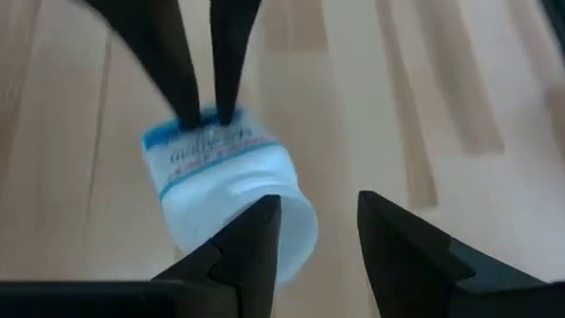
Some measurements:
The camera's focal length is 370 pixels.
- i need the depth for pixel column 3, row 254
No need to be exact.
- Roughly 0.18 meters.
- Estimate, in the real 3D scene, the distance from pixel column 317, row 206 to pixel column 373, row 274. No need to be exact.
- Roughly 0.09 meters.
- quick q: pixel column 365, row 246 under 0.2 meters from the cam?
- Yes.
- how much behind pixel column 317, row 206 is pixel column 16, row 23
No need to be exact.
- Roughly 0.04 meters.
